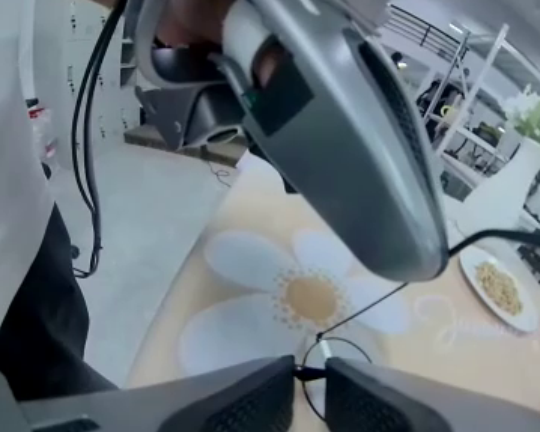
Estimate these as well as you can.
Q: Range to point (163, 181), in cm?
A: 178.3 centimetres
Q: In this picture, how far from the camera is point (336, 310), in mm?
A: 157 millimetres
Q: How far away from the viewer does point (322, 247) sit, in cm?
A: 21.5 centimetres
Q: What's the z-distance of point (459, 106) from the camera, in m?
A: 1.694 metres
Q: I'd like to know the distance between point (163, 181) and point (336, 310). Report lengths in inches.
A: 74.5 inches
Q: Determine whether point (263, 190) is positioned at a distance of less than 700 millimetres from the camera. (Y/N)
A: Y
